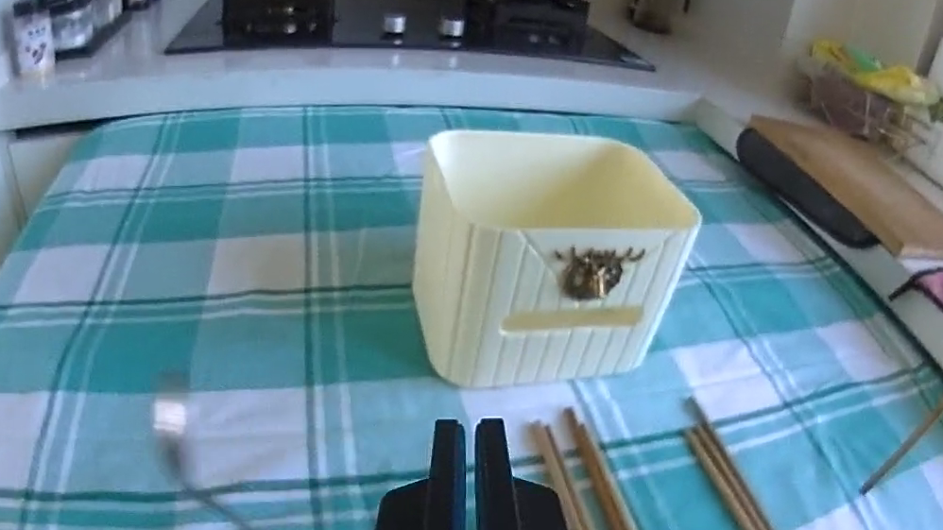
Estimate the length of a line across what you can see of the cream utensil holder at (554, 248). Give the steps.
Physical size ≈ 18.0 cm
Edge pixels: (549, 381), (563, 135)
Size in the image = √((563 − 549)² + (381 − 135)²) = 246 px
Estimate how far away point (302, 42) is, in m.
0.76
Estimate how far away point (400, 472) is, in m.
0.32
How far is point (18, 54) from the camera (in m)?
0.58
